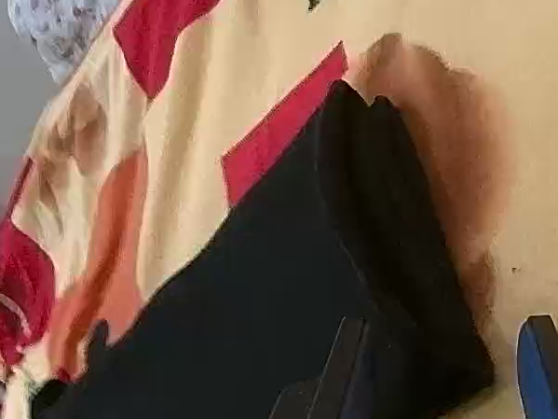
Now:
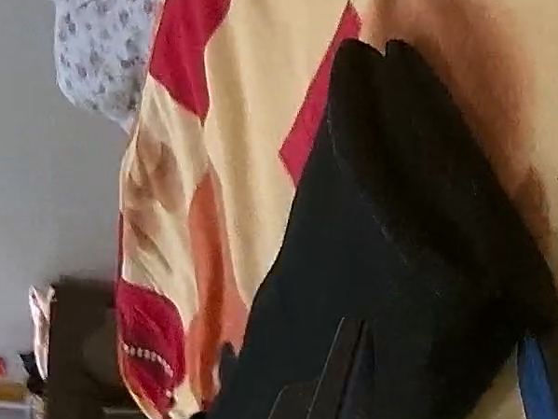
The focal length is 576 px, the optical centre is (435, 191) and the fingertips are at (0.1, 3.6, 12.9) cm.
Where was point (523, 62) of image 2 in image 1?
[505, 159]
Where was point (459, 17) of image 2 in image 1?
[452, 98]
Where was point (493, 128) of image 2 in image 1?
[457, 208]
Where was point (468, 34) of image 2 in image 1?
[456, 117]
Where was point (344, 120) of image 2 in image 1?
[325, 154]
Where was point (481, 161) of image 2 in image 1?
[438, 234]
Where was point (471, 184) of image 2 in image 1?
[435, 250]
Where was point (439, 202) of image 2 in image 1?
[396, 260]
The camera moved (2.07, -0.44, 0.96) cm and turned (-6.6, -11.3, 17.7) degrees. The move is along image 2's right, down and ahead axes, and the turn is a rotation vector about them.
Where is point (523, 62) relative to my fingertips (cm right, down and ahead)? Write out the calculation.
Match in image 1: (505, 159)
Lens distortion: small
With the camera's turn undone = (505, 159) rotated by (6.6, 11.3, -17.7) degrees = (600, 50)
Disparity in x = 600 − 523 = 77 px
Pixels from centre = 600 − 435 = 165 px
Depth = (focal length × move right − pixels from centre × move ahead) ÷ disparity = (576 × 2.07 − 165 × 0.96) ÷ 77 = (1192.32 − 158.4) ÷ 77 = 1033.92 ÷ 77 = 13.4 cm
Right of the camera = (x − centre x) × depth ÷ focal length = (523 − 435) × 13.4 ÷ 576 = 2.0 cm
Down from the camera = (y − centre y) × depth ÷ focal length = (62 − 191) × 13.4 ÷ 576 = -3.0 cm
From the fingertips = (right, down, depth) − fingertips = (2.0, -3.0, 13.4) − (0.1, 3.6, 12.9) = (1.9, -6.6, 0.5) cm
Would the fingertips close on that exact spot? no
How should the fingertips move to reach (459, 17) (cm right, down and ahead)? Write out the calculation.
Match in image 1: (452, 98)
Lens distortion: small
With the camera's turn undone = (452, 98) rotated by (6.6, 11.3, -17.7) degrees = (527, 8)
Disparity in x = 527 − 459 = 68 px
Pixels from centre = 527 − 435 = 92 px
Depth = (focal length × move right − pixels from centre × move ahead) ÷ disparity = (576 × 2.07 − 92 × 0.96) ÷ 68 = (1192.32 − 88.32) ÷ 68 = 1104 ÷ 68 = 16.2 cm
Right of the camera = (x − centre x) × depth ÷ focal length = (459 − 435) × 16.2 ÷ 576 = 0.7 cm
Down from the camera = (y − centre y) × depth ÷ focal length = (17 − 191) × 16.2 ÷ 576 = -4.9 cm
From the fingertips = (right, down, depth) − fingertips = (0.7, -4.9, 16.2) − (0.1, 3.6, 12.9) = (0.6, -8.5, 3.3) cm
Would the fingertips close on that exact spot? no
